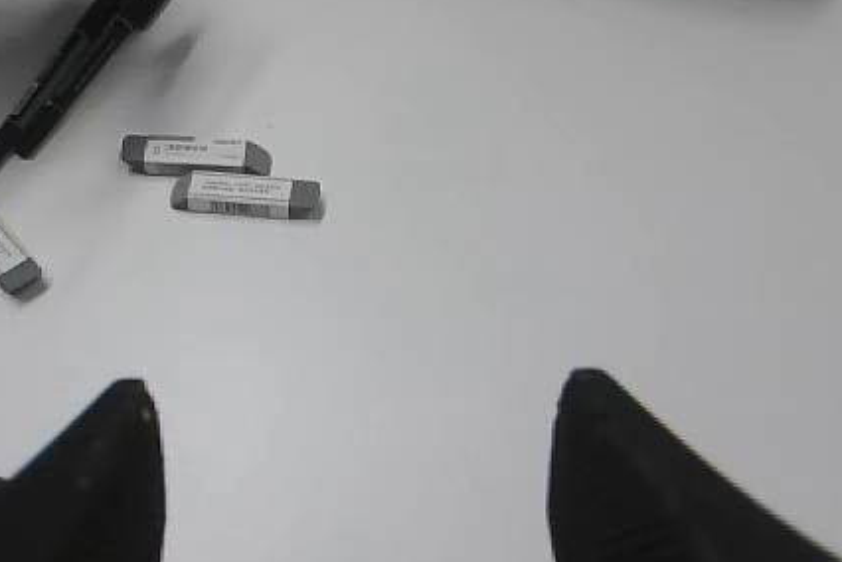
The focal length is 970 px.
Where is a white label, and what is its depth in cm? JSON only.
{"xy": [244, 196], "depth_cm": 40.3}
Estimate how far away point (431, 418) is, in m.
0.359
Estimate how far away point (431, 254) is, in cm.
40.2
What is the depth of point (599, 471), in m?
0.101
